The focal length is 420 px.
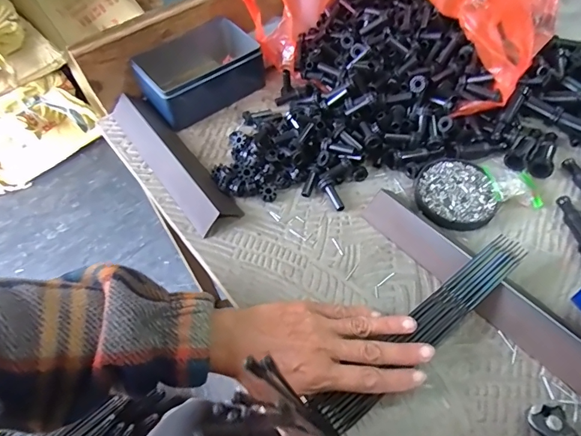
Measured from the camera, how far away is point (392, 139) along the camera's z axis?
464 mm

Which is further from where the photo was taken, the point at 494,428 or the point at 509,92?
the point at 509,92

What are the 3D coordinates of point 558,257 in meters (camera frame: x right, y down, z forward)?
(0.260, 0.038, 0.404)

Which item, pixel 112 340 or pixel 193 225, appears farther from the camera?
pixel 193 225

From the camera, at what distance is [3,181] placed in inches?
64.56

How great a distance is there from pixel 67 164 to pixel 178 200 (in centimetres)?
150.9

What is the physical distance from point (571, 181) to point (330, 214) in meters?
0.269

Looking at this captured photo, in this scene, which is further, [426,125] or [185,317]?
[426,125]

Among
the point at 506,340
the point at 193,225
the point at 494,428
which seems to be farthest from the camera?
the point at 193,225

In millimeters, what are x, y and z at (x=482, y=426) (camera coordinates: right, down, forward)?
(146, 157, 323)

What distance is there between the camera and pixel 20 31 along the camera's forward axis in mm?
1444

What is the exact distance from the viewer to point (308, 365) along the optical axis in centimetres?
32.5

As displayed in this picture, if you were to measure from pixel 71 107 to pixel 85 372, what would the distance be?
156.0 cm

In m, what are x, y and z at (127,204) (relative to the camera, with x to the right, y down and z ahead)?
(-0.594, -0.052, 1.531)

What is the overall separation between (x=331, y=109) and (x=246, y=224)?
17.9cm

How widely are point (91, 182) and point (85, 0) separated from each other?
0.853 metres

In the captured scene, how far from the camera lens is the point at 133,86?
0.545 metres

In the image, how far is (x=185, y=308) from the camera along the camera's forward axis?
12.94 inches

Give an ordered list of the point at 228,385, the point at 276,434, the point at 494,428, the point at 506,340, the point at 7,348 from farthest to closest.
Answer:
the point at 228,385 → the point at 276,434 → the point at 506,340 → the point at 494,428 → the point at 7,348

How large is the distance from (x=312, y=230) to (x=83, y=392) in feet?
0.786

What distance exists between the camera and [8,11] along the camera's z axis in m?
1.353

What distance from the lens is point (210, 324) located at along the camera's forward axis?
33.1 centimetres

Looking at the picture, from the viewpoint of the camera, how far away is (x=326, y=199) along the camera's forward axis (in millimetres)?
453
